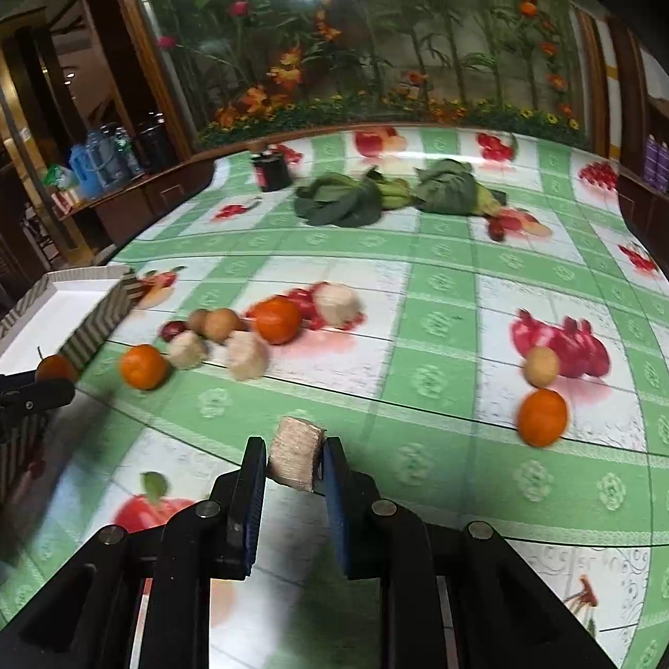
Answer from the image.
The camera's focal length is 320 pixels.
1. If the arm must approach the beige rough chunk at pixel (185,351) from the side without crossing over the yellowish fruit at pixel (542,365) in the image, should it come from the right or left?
left
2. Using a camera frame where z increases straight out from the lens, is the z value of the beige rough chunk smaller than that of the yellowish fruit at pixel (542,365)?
no
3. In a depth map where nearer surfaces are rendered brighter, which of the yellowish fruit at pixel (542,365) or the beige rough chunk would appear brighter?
the yellowish fruit
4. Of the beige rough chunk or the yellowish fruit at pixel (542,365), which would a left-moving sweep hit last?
the beige rough chunk
